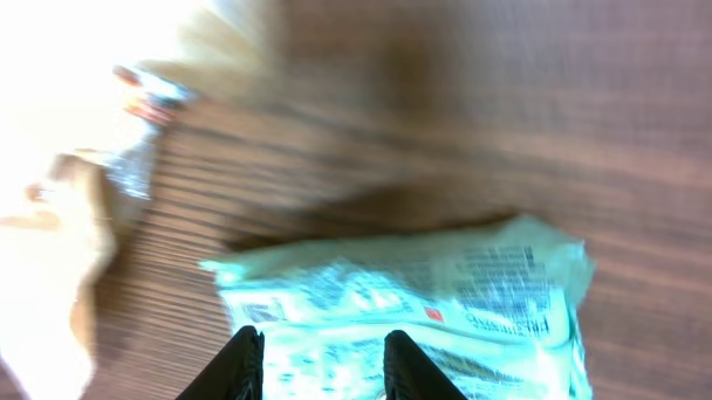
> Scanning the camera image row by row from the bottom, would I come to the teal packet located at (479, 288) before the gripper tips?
no
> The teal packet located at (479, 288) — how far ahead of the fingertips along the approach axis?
0.6 inches
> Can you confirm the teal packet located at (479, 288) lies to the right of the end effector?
yes
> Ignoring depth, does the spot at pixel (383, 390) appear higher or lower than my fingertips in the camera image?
lower
